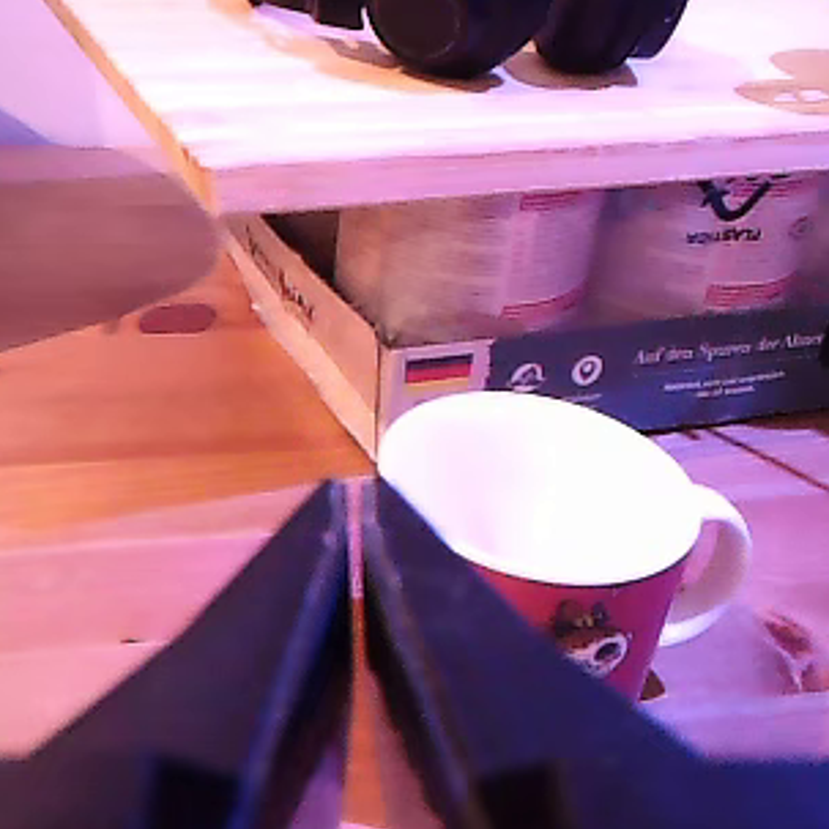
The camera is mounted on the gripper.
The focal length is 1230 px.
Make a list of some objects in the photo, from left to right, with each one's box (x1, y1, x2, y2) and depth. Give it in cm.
white food can: [337, 192, 605, 345]; 45.1 cm
red and white mug: [378, 391, 752, 700]; 31.9 cm
white food can: [591, 175, 821, 320]; 48.6 cm

